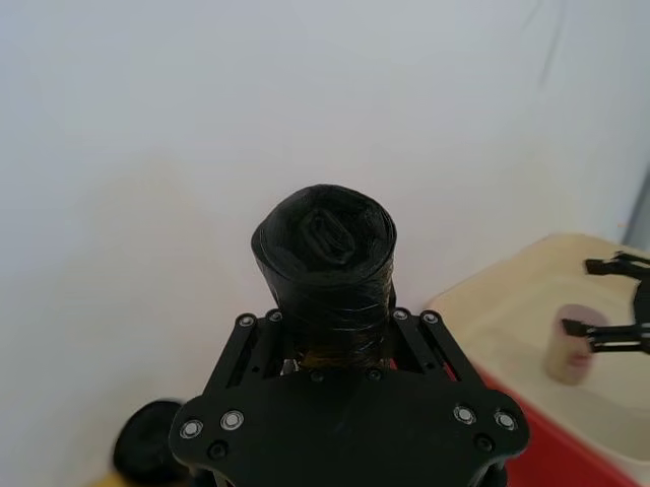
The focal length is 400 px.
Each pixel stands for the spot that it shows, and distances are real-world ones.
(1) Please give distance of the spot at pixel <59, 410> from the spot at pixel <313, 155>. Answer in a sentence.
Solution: A string stretched from the spot at pixel <59, 410> to the spot at pixel <313, 155> would measure 24.4 centimetres.
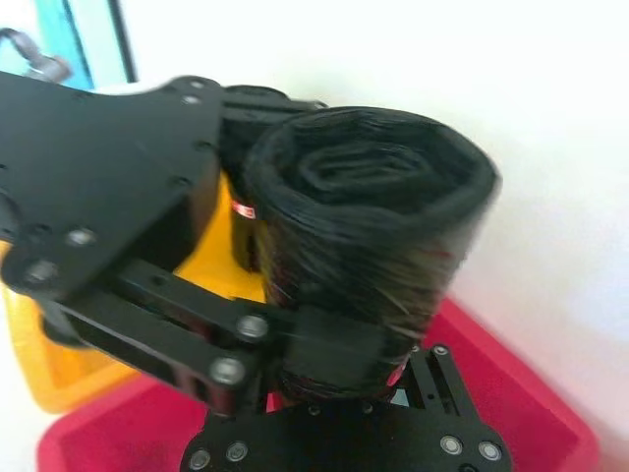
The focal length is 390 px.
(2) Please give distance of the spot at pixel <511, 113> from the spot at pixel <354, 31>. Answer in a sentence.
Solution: A string stretched from the spot at pixel <511, 113> to the spot at pixel <354, 31> would measure 13.9 centimetres.
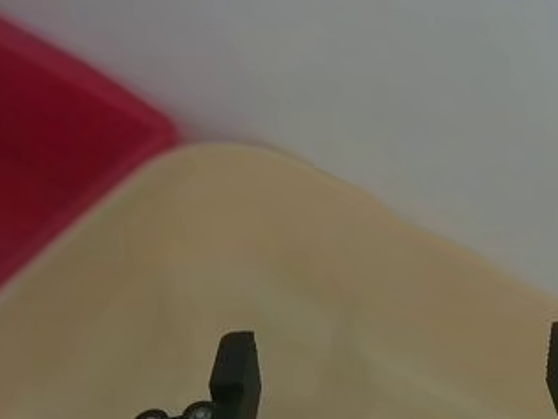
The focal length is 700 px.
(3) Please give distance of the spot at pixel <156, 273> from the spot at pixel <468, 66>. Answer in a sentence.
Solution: A string stretched from the spot at pixel <156, 273> to the spot at pixel <468, 66> would measure 16.0 centimetres.
